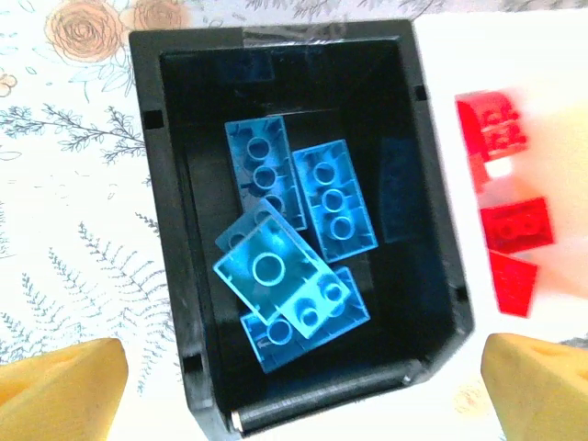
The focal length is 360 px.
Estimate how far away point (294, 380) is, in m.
0.18
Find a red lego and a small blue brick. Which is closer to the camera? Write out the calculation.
Red lego: at (491, 119), depth: about 23.1 cm
Small blue brick: at (258, 141), depth: about 19.2 cm
Depths: 19.2 < 23.1
Closer: small blue brick
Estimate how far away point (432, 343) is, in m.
0.17
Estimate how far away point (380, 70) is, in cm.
17.3
